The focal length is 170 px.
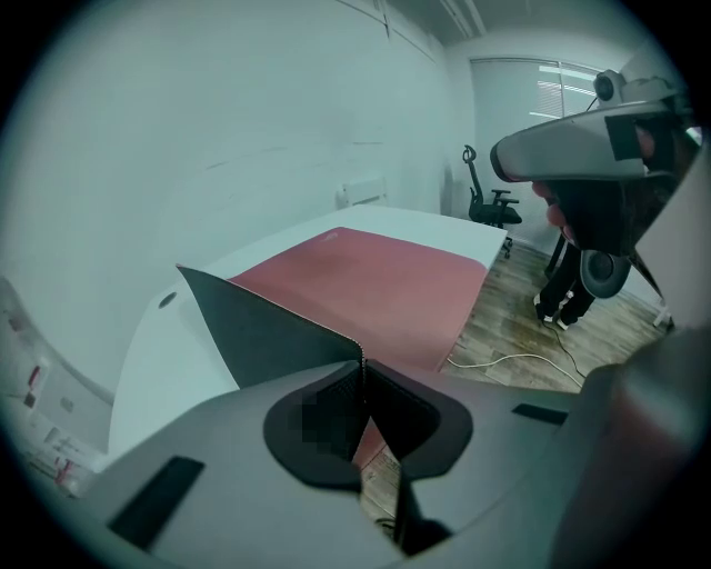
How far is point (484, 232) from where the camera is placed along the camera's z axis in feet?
1.119

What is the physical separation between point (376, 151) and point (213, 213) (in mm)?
962

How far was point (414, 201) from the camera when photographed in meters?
1.380

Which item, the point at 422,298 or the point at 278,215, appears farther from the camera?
the point at 278,215

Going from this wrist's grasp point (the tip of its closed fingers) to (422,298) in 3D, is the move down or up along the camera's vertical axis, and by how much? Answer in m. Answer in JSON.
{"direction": "up", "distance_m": 0.034}

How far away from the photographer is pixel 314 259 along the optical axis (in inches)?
13.05

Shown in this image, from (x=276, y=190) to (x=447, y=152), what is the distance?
2.035m

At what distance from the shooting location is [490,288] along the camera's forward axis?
1177 millimetres

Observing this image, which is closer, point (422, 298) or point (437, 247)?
point (422, 298)

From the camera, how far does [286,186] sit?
63.7 cm

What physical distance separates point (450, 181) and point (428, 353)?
2.473 m

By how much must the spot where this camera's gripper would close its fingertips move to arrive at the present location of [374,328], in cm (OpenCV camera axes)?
(1.3, -0.3, 6.9)

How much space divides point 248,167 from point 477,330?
1466mm

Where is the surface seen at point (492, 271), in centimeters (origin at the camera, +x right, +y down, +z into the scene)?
(130.8, -10.7, 133.9)

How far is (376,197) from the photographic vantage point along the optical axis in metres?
0.971

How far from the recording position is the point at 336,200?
84.1 centimetres

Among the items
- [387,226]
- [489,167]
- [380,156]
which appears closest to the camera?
[387,226]

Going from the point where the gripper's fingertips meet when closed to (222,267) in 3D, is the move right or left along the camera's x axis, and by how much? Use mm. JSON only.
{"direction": "left", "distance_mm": 378}

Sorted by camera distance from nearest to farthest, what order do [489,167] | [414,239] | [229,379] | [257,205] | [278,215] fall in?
[229,379] < [414,239] < [257,205] < [278,215] < [489,167]

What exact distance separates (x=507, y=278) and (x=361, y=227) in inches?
62.47

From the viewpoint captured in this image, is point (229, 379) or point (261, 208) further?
point (261, 208)

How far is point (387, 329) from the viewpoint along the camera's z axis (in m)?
0.175

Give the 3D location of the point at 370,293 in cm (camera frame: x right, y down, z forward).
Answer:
(2.0, 1.5, 22.6)

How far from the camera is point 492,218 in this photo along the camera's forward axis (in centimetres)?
143.2

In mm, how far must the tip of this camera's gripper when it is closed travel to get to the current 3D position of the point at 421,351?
67

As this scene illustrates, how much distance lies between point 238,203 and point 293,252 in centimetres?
41.3

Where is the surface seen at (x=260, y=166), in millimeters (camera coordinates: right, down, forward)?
(-376, -463, 531)
